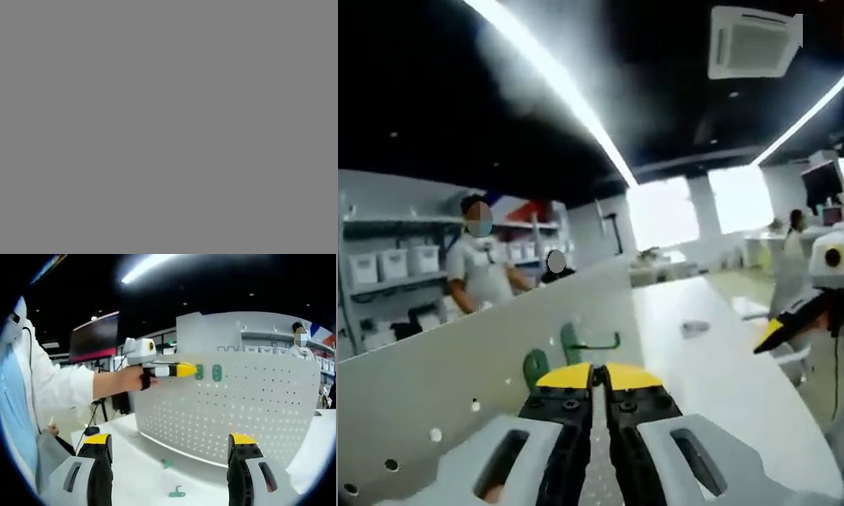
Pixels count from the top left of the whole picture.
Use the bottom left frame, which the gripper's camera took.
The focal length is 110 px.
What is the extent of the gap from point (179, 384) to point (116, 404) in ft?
8.88

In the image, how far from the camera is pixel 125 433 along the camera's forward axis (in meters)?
0.51

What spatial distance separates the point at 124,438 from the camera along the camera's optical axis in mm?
468

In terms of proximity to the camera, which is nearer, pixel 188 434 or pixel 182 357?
pixel 182 357

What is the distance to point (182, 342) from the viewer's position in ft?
9.58

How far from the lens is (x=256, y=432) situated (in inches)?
8.48

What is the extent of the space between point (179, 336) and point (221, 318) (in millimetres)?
1297

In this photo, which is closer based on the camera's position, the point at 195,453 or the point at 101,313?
the point at 195,453

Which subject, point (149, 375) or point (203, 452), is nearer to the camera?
point (149, 375)

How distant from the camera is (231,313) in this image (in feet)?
6.79

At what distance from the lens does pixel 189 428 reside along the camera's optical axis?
0.35m

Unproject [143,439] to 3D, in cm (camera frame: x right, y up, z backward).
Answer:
(-13.0, -26.5, -48.0)

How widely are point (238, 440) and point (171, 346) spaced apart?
12.996ft

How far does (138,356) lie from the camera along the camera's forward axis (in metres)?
0.26

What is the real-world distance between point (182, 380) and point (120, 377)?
0.588ft

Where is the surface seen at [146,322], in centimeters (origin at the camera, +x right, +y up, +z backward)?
(-75.9, 202.8, -317.9)

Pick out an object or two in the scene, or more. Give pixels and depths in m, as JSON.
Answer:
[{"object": "perforated mounting plate", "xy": [252, 411], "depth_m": 0.224}]

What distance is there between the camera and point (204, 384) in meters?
0.30
